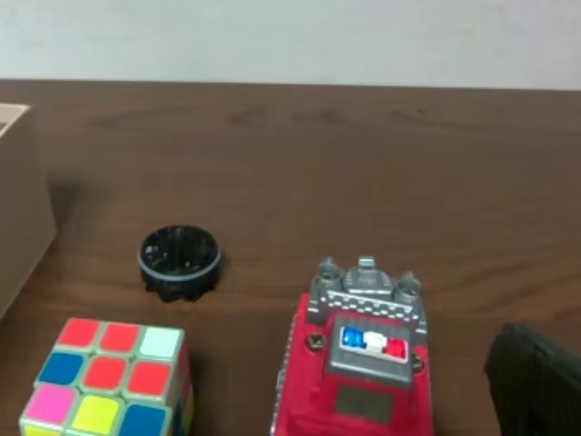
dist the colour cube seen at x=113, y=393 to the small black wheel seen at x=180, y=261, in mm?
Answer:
133
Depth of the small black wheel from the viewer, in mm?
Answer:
339
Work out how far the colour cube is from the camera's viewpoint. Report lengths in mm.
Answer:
210
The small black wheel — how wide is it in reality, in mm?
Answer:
51
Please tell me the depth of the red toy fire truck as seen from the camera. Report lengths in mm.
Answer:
199
